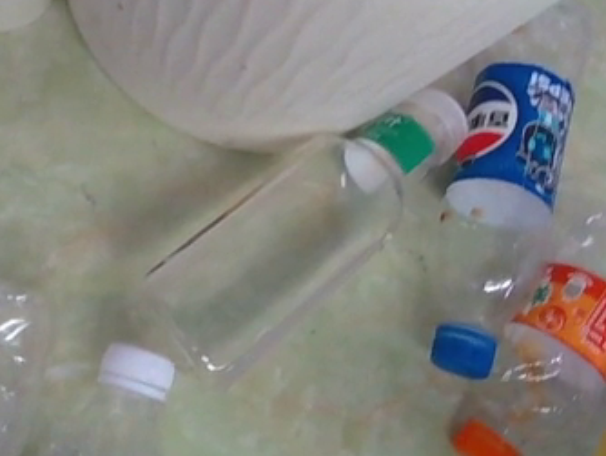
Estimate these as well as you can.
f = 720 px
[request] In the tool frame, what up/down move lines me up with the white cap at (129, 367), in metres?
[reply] It's 0.139 metres down in the gripper's frame.
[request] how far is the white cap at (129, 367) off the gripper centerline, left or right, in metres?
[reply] Looks like 0.045 metres to the left.
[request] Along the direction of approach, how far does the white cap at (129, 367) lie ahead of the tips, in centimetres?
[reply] Around 15.8 centimetres forward.
